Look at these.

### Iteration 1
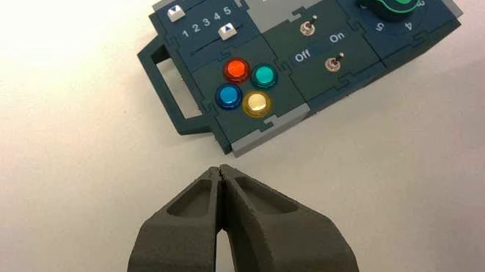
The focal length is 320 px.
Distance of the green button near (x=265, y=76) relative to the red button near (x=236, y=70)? 33 millimeters

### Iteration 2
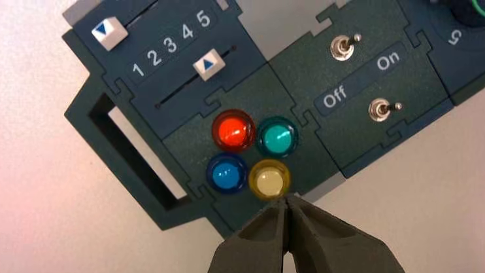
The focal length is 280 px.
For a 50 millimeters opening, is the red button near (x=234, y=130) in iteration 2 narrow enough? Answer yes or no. yes
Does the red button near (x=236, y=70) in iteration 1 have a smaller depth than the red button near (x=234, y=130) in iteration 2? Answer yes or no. no
